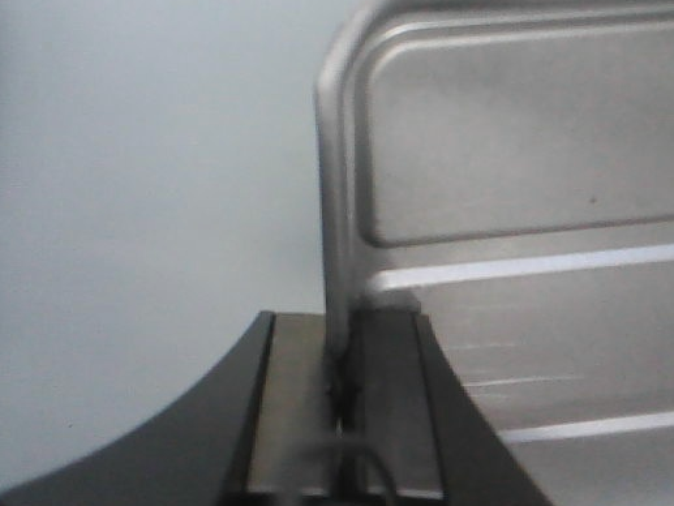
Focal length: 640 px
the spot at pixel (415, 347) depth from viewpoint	4.1 inches
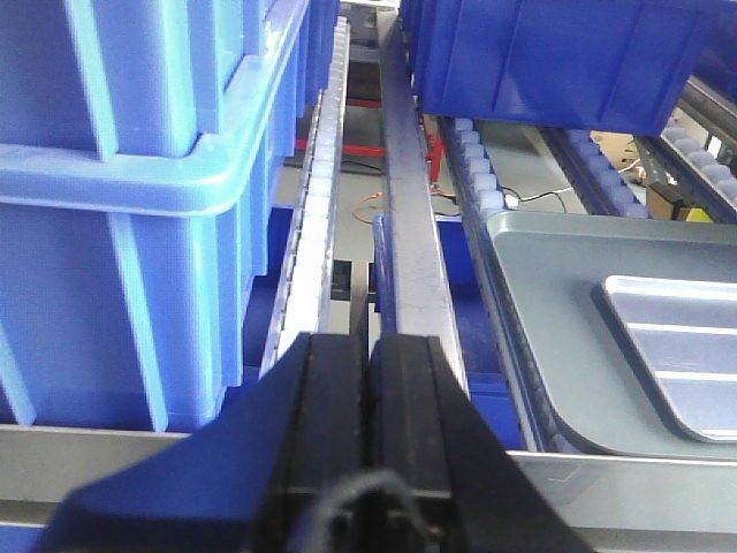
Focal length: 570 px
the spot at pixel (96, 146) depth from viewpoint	7.8 inches
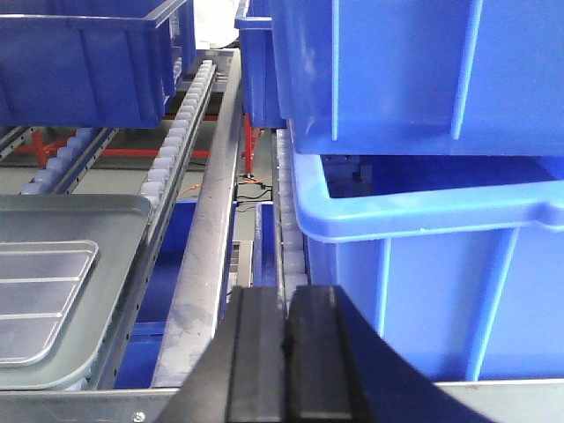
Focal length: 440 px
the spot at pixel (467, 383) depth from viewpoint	11.7 inches
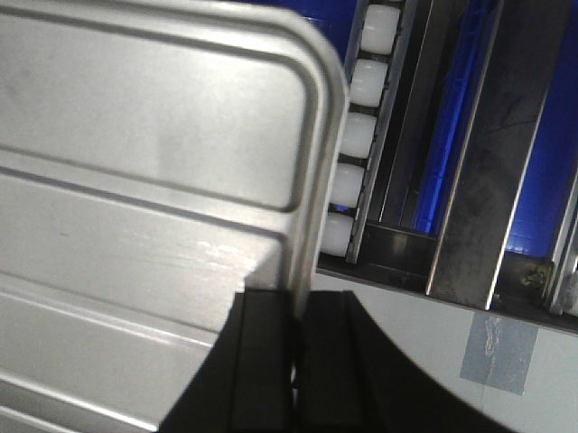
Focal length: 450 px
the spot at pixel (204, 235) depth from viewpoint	5.0 inches
